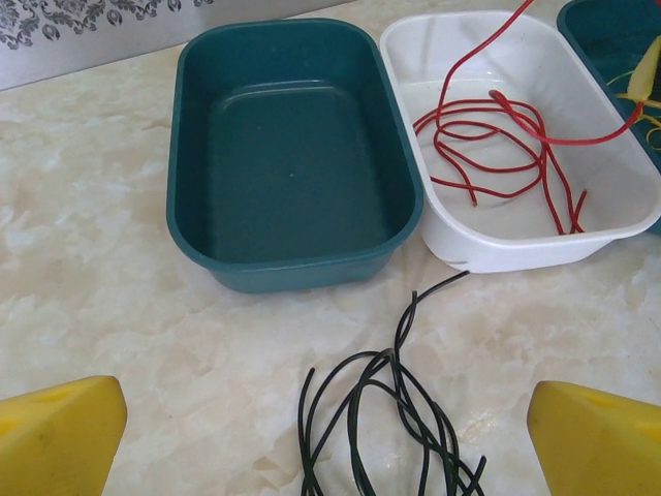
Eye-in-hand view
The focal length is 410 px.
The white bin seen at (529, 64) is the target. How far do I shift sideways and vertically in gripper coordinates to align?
To center the white bin seen at (529, 64) on the tool axis, the gripper moves 19.1 cm to the right and 6.4 cm up.
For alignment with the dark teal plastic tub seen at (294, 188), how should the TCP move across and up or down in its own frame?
The alignment correction needed for the dark teal plastic tub seen at (294, 188) in the gripper's frame is 2.7 cm to the left and 3.1 cm down.
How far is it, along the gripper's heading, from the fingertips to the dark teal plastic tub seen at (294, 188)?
In the pointing direction, the distance still to close between the jaws and the dark teal plastic tub seen at (294, 188) is 26.1 cm.
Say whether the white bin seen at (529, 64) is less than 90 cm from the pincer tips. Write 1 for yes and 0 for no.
1
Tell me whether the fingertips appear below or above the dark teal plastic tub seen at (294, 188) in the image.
The fingertips appear below the dark teal plastic tub seen at (294, 188) in the image.
